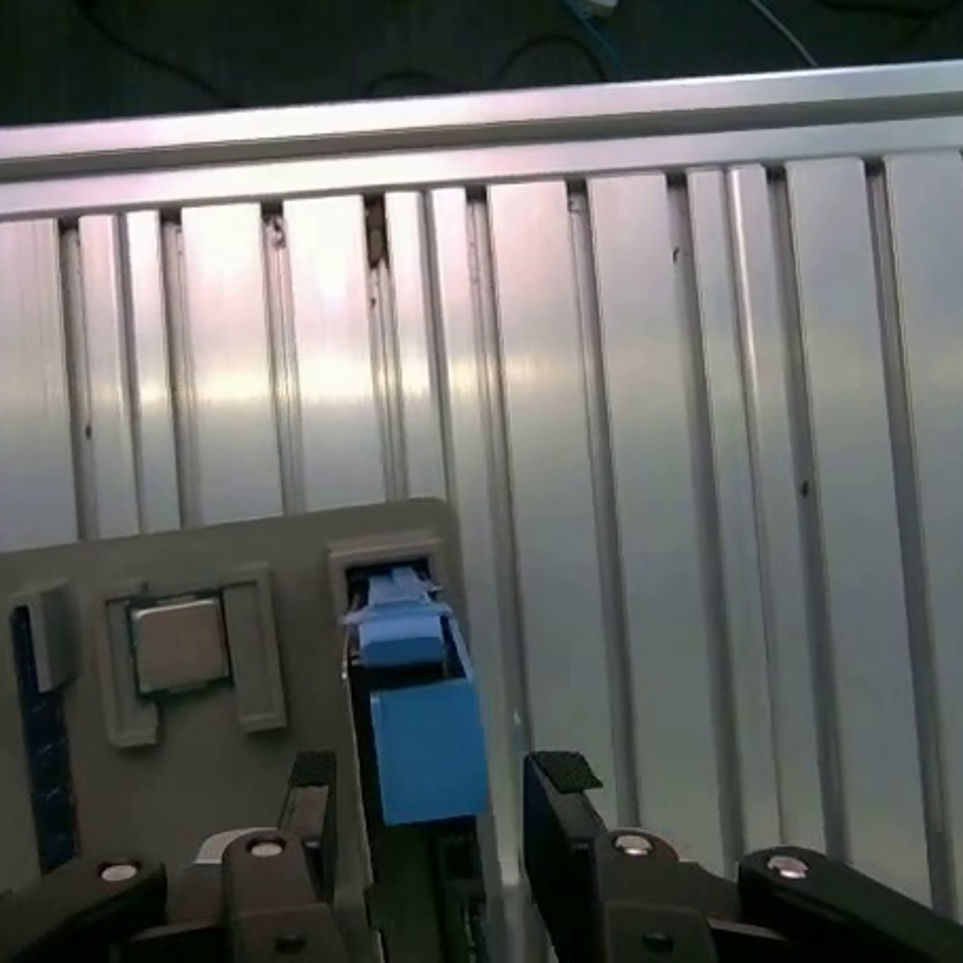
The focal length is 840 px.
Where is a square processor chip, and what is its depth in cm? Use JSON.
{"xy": [176, 642], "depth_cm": 30.4}
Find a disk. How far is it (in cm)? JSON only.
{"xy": [426, 741], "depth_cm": 16.3}
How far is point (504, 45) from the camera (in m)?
1.174
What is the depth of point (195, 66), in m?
1.165
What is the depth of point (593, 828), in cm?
12.3
